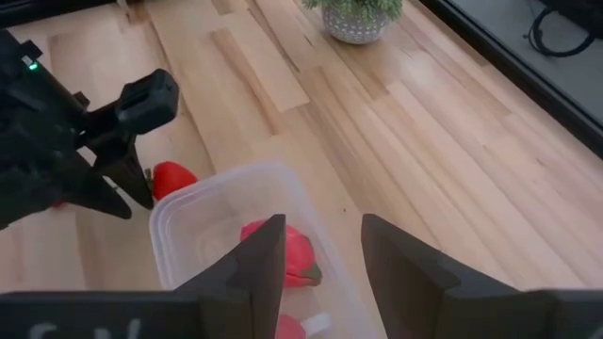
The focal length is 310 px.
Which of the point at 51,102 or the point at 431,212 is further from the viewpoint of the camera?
the point at 431,212

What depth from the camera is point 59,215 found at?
0.960 ft

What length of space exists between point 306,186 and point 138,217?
166mm

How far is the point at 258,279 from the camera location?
0.06 meters

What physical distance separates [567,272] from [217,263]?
343mm

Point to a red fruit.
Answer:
(287, 252)

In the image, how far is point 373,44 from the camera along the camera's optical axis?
0.42 meters

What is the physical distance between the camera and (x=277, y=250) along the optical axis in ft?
0.27

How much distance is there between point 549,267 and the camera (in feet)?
0.91

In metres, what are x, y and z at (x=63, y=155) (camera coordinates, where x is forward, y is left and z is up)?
(0.200, 0.156, 0.011)

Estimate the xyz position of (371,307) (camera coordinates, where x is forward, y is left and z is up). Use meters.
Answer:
(0.258, -0.061, -0.115)

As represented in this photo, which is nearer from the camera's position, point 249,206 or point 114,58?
point 249,206

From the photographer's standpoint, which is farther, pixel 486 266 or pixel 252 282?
pixel 486 266

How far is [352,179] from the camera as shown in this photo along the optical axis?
318 mm

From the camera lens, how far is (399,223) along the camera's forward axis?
29.5 cm

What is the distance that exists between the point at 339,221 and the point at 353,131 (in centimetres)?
11.1

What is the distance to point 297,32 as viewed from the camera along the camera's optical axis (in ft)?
1.42

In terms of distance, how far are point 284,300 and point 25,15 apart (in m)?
0.52
